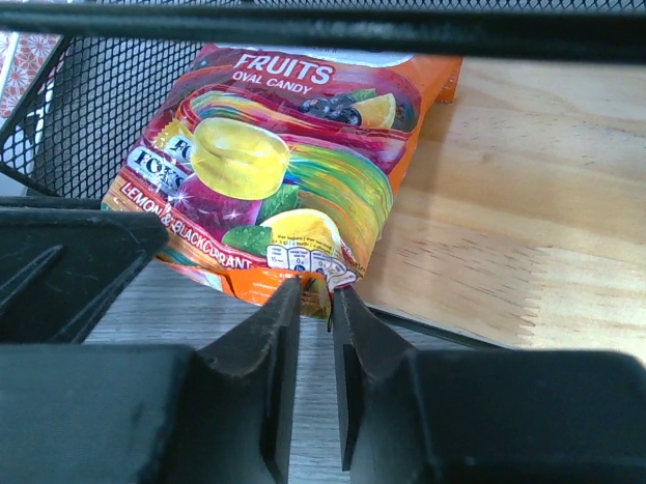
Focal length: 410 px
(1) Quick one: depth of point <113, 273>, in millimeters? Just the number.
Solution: 134
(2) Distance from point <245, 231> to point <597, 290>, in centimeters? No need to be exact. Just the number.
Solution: 13
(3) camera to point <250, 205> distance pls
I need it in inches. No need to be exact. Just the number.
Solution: 6
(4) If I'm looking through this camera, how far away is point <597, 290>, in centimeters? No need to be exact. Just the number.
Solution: 14
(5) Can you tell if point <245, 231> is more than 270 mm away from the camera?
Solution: No.
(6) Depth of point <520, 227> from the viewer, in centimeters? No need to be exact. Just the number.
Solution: 16
